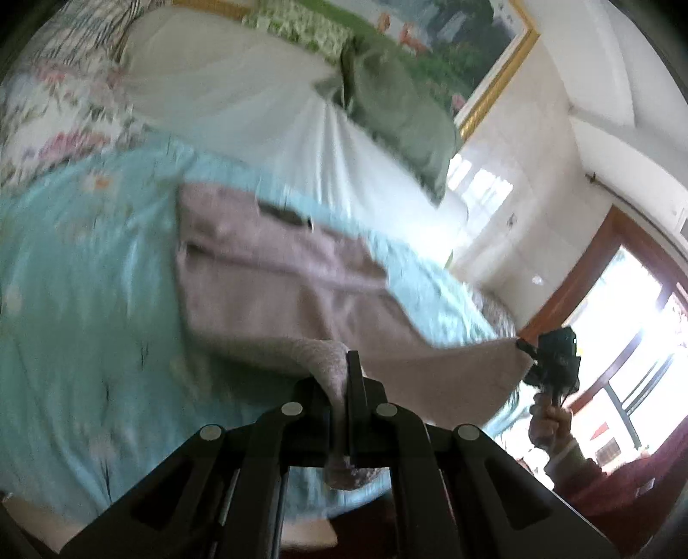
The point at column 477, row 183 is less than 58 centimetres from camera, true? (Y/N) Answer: N.
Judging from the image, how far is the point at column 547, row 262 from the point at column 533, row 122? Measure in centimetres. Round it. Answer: 117 centimetres.
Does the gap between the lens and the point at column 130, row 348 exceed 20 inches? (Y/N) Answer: N.
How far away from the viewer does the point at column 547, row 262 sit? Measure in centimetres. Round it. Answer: 171 centimetres.
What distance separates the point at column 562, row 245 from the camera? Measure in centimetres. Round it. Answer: 158 centimetres.
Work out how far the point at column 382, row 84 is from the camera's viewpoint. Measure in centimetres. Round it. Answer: 62 centimetres.
